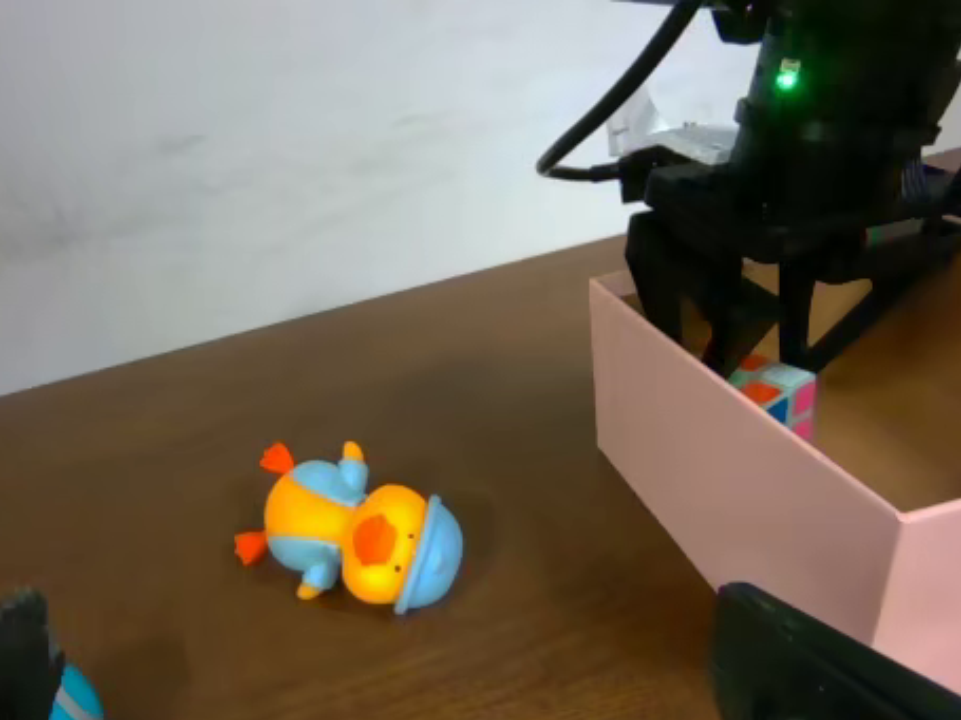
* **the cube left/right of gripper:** right
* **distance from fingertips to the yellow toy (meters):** 0.199
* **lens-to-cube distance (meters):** 0.304
